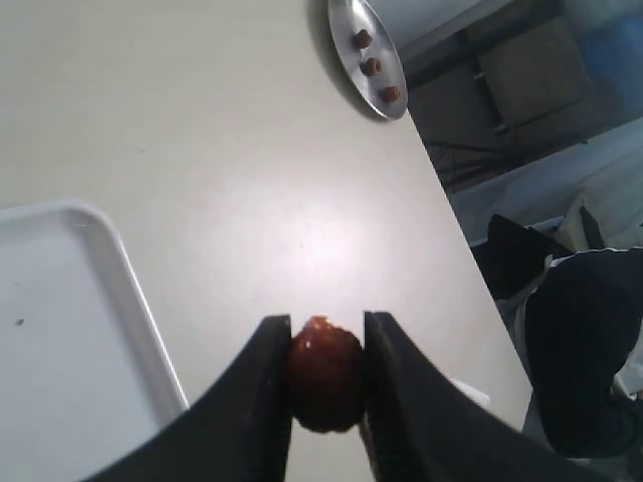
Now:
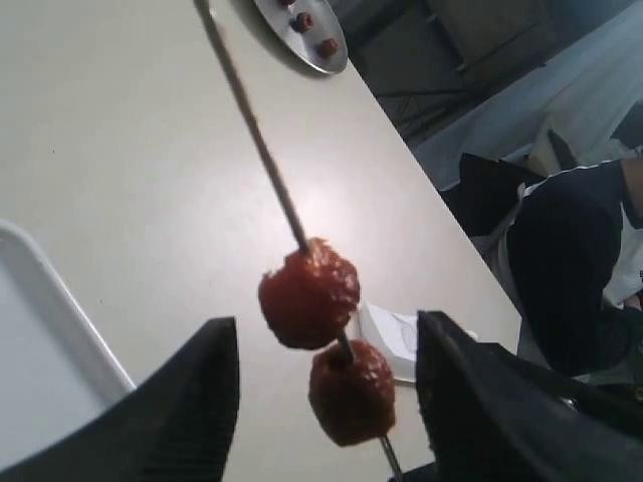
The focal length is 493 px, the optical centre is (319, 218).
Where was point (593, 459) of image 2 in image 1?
on the gripper
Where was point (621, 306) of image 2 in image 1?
[633, 397]
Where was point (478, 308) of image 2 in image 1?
[492, 371]
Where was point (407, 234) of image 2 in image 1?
[435, 285]
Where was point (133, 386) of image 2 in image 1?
[175, 383]
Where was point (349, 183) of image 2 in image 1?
[389, 225]
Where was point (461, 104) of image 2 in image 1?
[496, 165]
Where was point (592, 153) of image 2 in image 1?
[621, 236]
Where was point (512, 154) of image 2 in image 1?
[542, 223]
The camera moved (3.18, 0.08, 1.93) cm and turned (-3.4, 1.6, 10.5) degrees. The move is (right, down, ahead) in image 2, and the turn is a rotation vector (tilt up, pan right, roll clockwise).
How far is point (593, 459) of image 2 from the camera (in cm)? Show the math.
Same point in image 1: it moves with the camera, so can't triangulate
Depth: about 6.0 cm
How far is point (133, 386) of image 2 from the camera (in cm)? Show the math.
Same point in image 1: (175, 383)
Lens distortion: small
Without the rotation = (175, 383) rotated by (3.4, -1.6, -10.5) degrees = (193, 377)
Parallax in x = 193 - 133 = 60 px
Pixels from centre = 193 - 319 = -126 px
Depth = (focal length * move right - pixels from centre * move ahead) / parallax = (493 * 3.18 - (-126) * 1.93) / 60 = (1567.74 - (-243.18)) / 60 = 1810.92 / 60 = 30.2 cm
